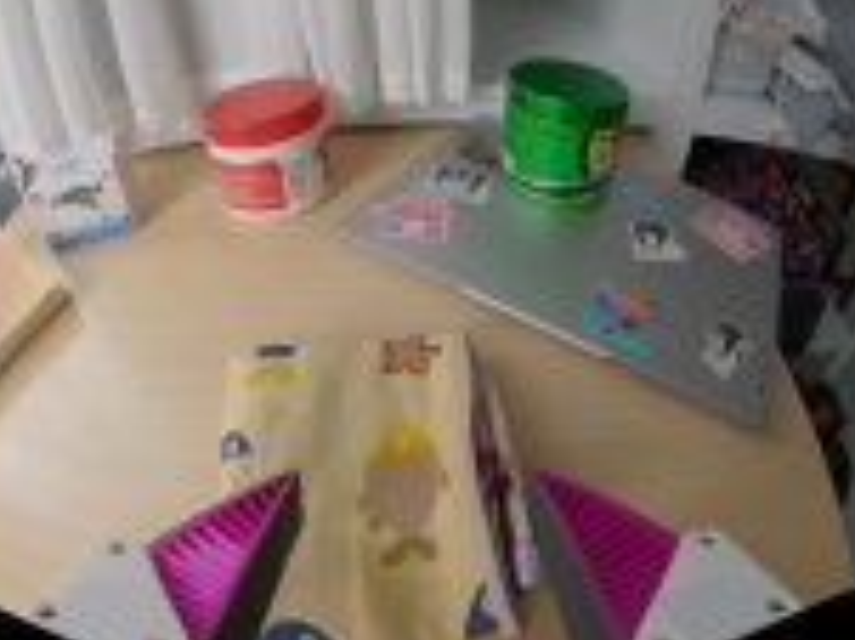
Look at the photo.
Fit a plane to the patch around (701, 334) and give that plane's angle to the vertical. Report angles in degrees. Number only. 88
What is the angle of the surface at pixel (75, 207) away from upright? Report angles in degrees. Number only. 6
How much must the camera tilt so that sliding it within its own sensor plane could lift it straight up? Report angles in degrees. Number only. 49
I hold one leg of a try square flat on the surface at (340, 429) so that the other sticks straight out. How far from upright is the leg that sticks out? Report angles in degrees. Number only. 3
